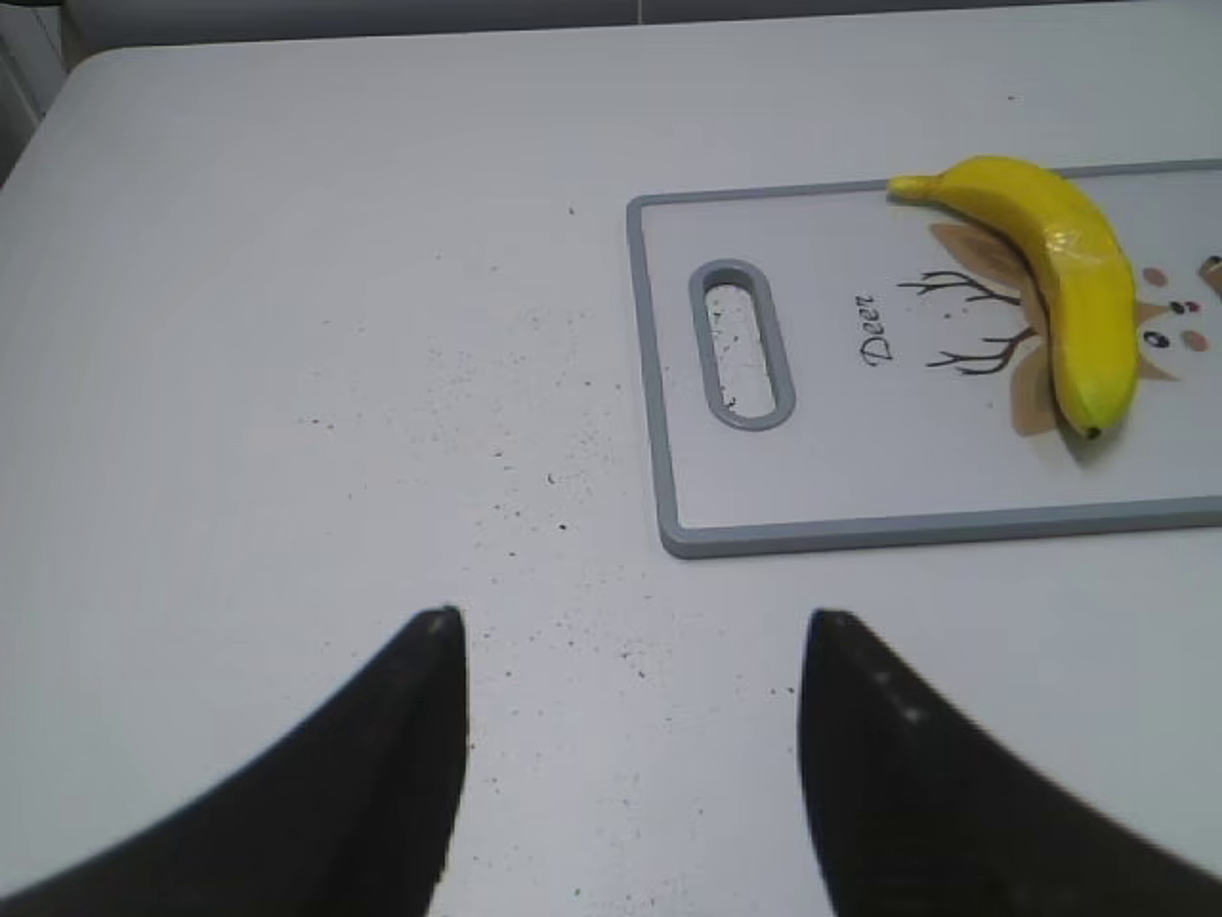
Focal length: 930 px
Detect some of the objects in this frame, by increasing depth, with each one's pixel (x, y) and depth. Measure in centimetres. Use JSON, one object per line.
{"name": "yellow banana", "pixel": [1083, 277], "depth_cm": 41.9}
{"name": "gray cutting board", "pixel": [825, 367], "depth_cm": 43.3}

